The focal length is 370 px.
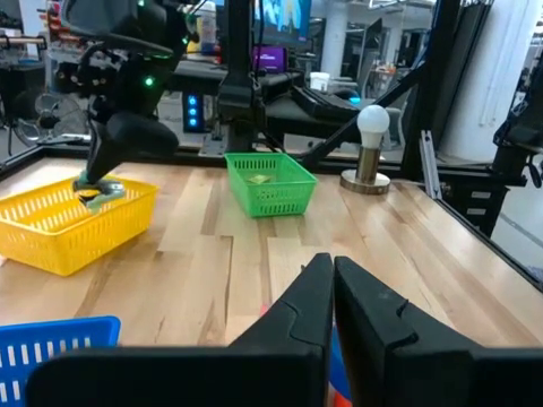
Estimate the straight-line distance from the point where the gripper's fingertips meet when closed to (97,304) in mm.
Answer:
313

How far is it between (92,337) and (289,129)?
86.8cm

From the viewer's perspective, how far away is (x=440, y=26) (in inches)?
27.59

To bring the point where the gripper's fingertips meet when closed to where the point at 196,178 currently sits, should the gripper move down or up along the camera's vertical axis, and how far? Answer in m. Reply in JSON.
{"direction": "up", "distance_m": 0.067}

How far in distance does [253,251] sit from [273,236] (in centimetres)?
4.8

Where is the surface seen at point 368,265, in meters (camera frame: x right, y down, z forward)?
(0.121, 0.077, 0.450)

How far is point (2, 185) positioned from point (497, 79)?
3.812 meters

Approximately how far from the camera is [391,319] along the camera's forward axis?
0.215 ft

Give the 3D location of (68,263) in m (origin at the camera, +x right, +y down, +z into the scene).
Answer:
(-0.203, 0.061, 0.383)

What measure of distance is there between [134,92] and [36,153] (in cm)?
44.4

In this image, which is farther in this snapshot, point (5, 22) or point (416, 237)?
point (5, 22)

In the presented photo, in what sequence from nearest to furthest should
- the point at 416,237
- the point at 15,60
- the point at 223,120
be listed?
the point at 416,237
the point at 223,120
the point at 15,60

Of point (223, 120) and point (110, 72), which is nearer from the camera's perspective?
point (110, 72)

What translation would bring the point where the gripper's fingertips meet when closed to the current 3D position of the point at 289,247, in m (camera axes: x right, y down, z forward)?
(0.005, 0.037, 0.372)

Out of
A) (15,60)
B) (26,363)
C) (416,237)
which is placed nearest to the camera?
(26,363)

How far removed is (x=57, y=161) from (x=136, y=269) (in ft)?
1.394

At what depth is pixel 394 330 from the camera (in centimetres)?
6.1

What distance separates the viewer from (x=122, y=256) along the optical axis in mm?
433

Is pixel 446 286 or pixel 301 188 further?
pixel 301 188

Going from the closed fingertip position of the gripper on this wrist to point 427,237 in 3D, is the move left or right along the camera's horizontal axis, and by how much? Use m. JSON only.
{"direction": "right", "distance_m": 0.214}

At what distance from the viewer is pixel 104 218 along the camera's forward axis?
1.329ft

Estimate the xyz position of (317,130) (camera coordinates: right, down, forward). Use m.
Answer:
(0.131, -0.205, 1.028)

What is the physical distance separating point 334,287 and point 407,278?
0.378 m

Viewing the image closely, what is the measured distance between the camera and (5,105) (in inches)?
134.52

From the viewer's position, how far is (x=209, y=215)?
0.549 m

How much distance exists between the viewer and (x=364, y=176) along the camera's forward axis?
27.72 inches

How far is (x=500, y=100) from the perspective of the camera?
3.273 metres
